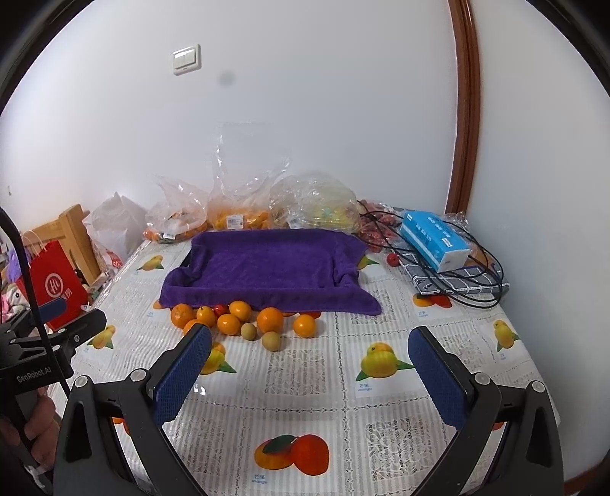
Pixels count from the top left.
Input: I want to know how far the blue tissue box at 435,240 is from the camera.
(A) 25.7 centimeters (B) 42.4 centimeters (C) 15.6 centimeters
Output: B
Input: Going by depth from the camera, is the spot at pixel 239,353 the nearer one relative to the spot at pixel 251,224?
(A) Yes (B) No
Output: A
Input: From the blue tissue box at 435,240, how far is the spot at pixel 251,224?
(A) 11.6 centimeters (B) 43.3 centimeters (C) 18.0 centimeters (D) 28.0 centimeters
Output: B
